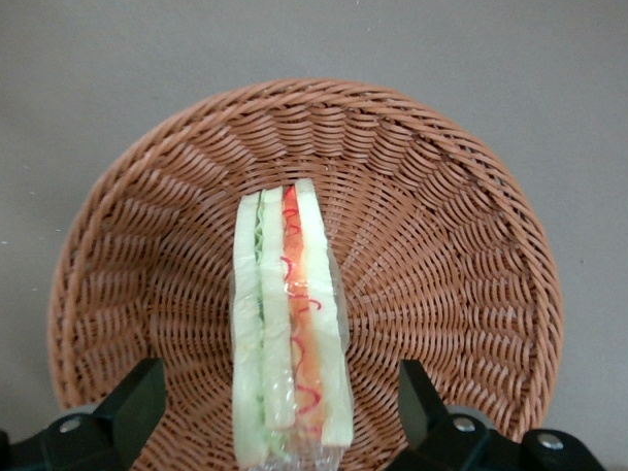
Q: Estimate the camera's range to point 377,286. Answer in a sentence.
A: Its depth is about 270 mm.
Q: distance camera point 552,75
Tell me briefly.
A: Approximately 279 mm.
Q: Based on this photo, what's the distance between point 46,206 and the sandwich seen at 288,326? Answer in a sentence.
A: My estimate is 198 mm.
Q: What depth does the camera see point 200,379 at? Tell me briefly.
A: Maybe 267 mm.
Q: Which is further into the scene, point 46,206 or the sandwich seen at 288,326? Answer in a sentence.
A: I think point 46,206.
Q: 400 mm — is point 576,24 closer than that to the camera? Answer yes or no.
A: Yes.
